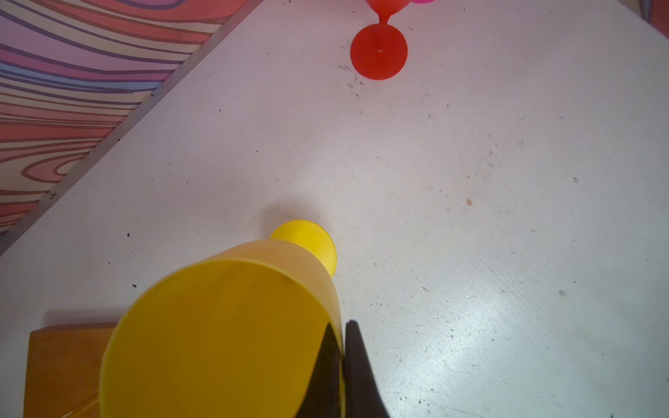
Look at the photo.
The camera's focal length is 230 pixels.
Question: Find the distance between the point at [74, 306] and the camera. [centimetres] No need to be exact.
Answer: 30 cm

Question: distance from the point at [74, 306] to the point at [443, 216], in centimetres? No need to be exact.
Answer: 47 cm

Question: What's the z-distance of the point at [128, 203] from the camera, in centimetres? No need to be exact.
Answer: 31 cm

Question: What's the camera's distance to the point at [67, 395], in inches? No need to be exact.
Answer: 10 in

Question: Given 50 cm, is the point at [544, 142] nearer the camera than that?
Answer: Yep

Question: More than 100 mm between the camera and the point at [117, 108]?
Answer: Yep

